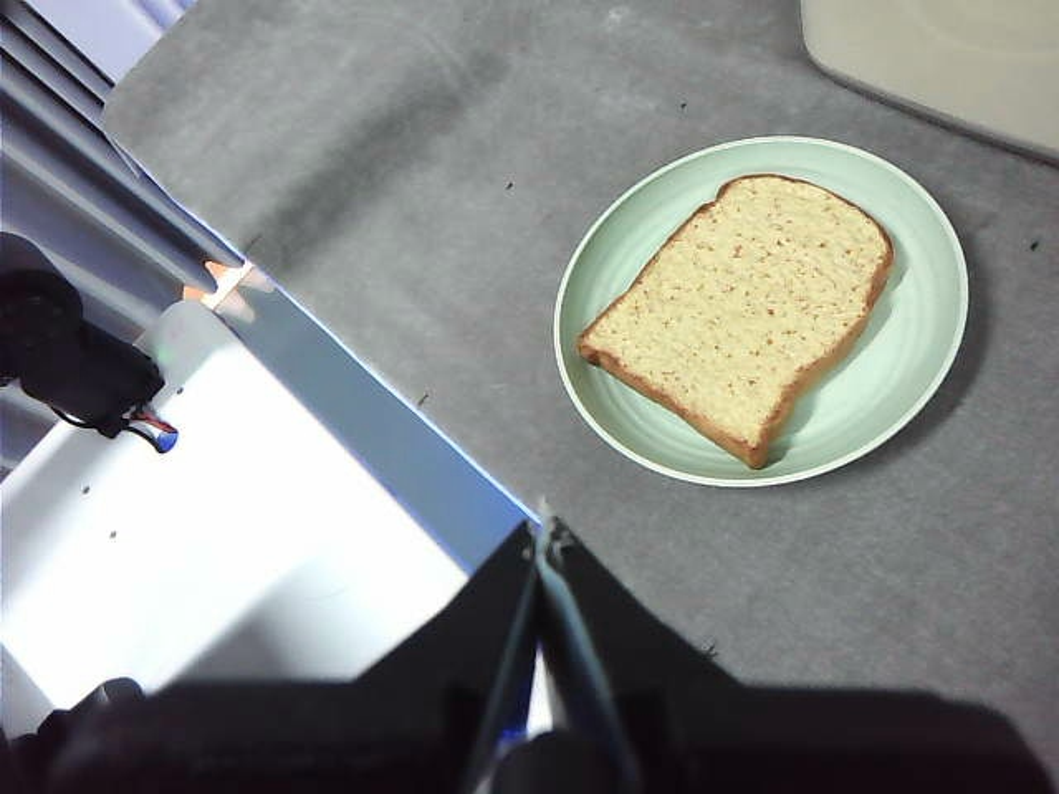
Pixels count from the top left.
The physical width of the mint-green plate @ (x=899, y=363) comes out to 0.195 m.
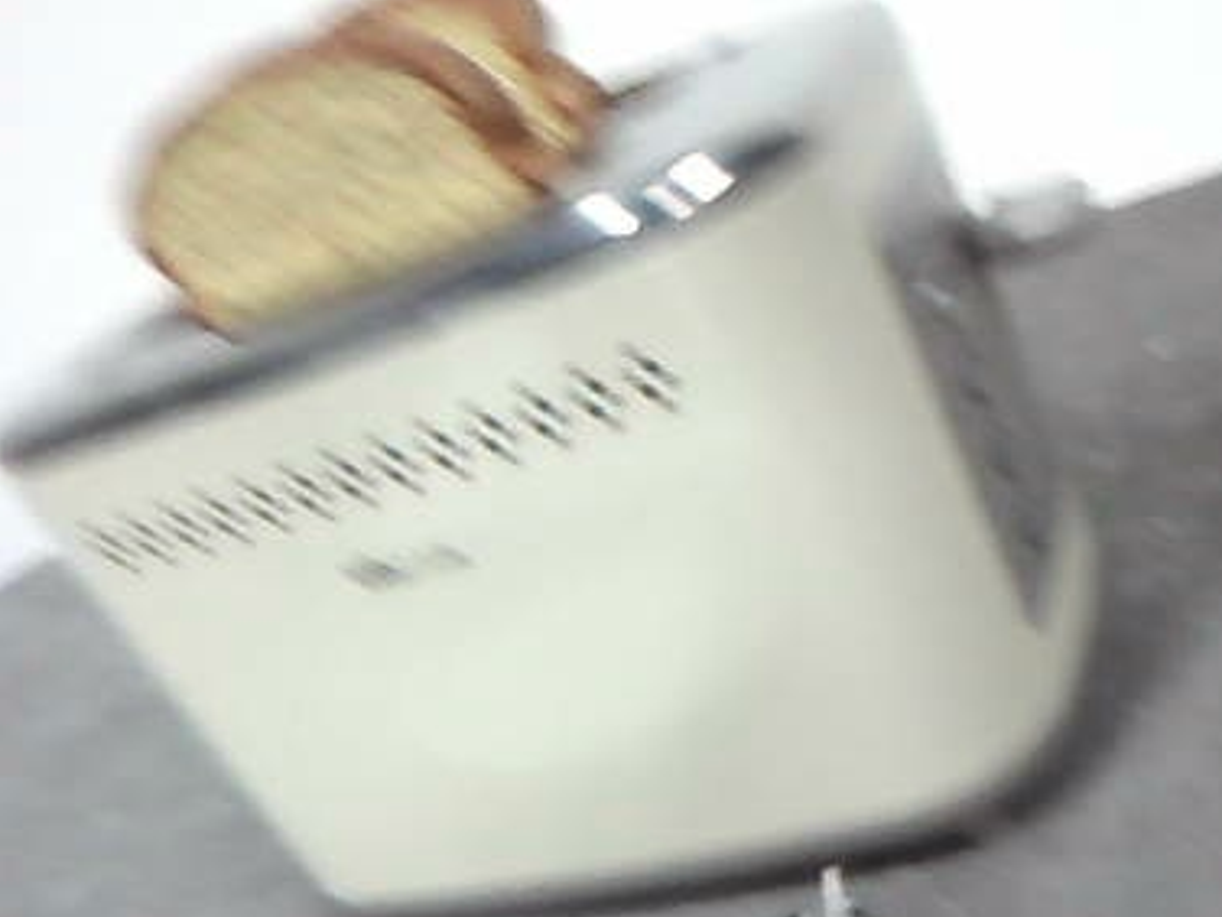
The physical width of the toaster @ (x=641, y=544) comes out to 0.170 m.
